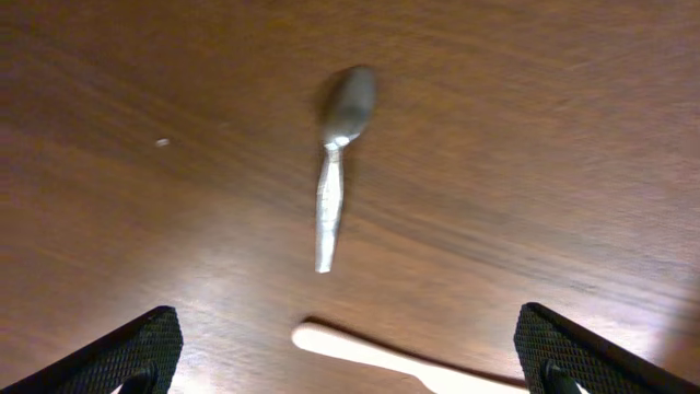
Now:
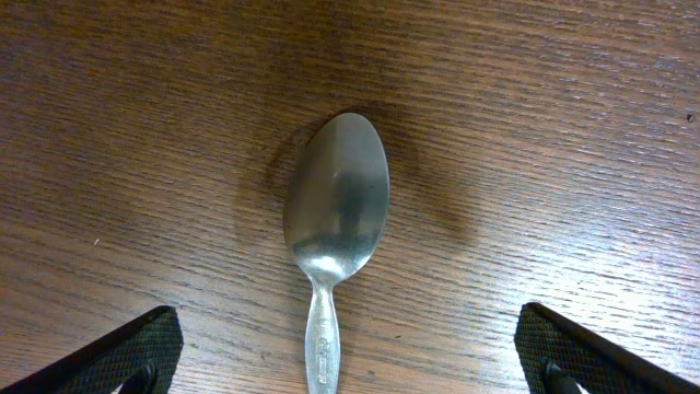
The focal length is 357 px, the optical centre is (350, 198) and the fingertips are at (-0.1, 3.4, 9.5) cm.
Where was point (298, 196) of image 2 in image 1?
[329, 108]
